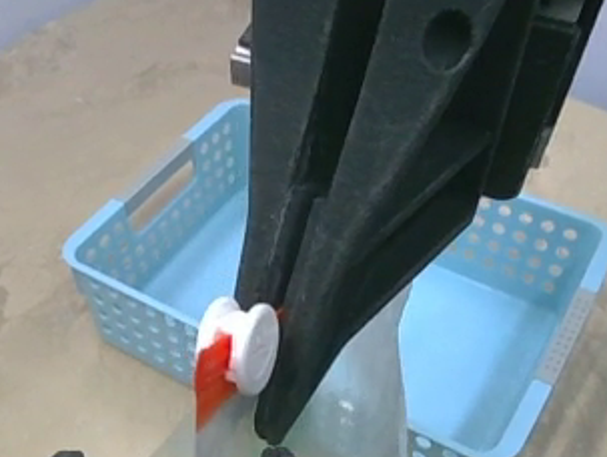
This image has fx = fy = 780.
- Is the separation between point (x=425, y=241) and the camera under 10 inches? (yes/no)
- yes
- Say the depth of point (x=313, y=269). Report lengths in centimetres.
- ~14.1 centimetres
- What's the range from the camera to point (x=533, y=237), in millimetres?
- ~545 millimetres
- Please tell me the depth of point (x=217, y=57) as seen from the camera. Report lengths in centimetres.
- ~81.9 centimetres
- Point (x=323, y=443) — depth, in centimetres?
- ~18.6 centimetres
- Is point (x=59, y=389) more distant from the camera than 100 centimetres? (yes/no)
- no
